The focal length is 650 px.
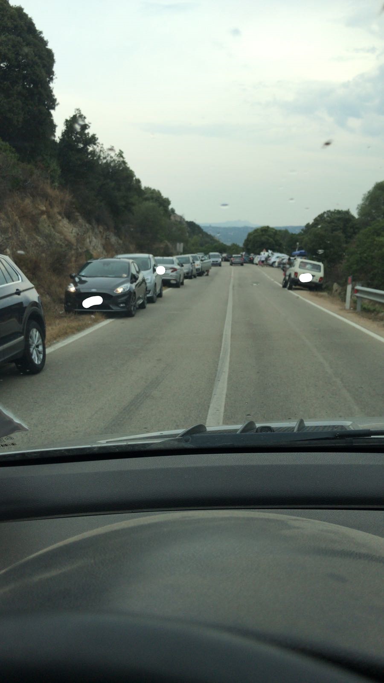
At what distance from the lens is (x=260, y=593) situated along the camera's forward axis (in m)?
1.50

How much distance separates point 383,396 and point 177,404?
8.53ft

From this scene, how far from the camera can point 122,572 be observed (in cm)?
162

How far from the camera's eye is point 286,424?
378cm

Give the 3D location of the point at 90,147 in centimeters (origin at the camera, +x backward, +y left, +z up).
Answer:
(-4206, 661, 1262)

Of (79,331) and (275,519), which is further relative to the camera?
(79,331)

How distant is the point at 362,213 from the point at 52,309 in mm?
64241

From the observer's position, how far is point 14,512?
265 centimetres

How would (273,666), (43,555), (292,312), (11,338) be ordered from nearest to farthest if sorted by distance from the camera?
(273,666) → (43,555) → (11,338) → (292,312)

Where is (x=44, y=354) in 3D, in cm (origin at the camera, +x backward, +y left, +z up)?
(-970, 221, -19)

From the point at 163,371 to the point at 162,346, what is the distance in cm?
258

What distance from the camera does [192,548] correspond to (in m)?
1.74

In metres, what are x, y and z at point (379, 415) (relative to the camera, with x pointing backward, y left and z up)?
(-7.23, -2.09, -0.83)

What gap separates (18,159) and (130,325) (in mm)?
21112

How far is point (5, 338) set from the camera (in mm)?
8148

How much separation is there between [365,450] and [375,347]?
1003 centimetres

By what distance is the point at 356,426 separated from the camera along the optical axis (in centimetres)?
355

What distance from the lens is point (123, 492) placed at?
2701 millimetres

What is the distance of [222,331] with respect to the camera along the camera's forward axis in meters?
14.6

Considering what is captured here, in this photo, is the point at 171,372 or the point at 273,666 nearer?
the point at 273,666

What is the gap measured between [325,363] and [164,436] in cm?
731

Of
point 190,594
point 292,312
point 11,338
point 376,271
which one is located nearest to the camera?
point 190,594

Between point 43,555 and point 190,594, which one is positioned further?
point 43,555
